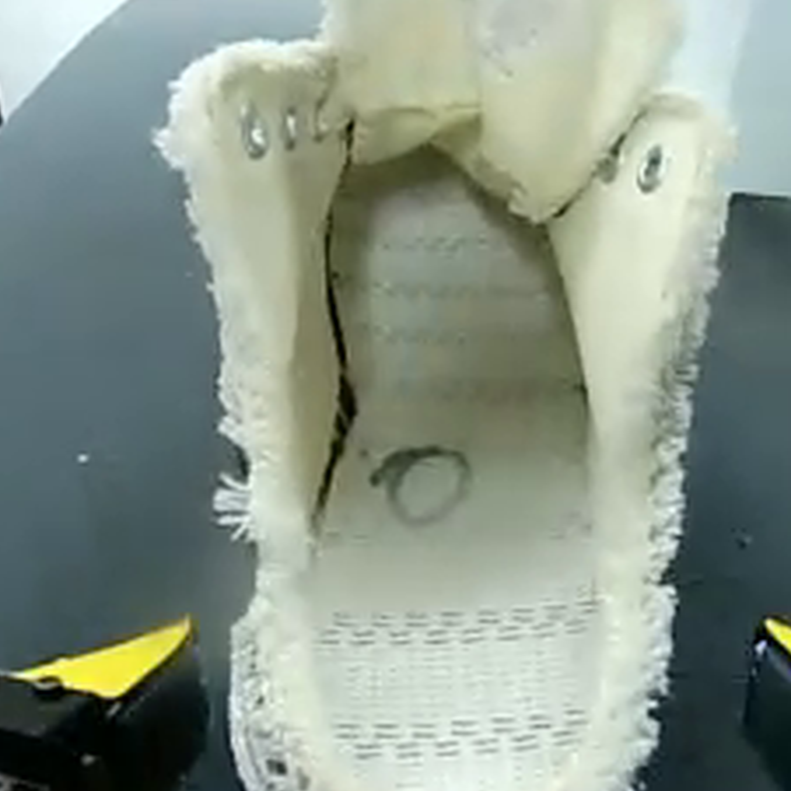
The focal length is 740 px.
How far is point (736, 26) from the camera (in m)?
0.279
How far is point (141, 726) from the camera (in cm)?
8.3
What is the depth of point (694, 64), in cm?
31.9
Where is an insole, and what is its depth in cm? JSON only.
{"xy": [453, 582], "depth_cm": 15.1}
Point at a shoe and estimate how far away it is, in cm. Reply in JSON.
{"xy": [435, 320], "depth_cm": 21.9}
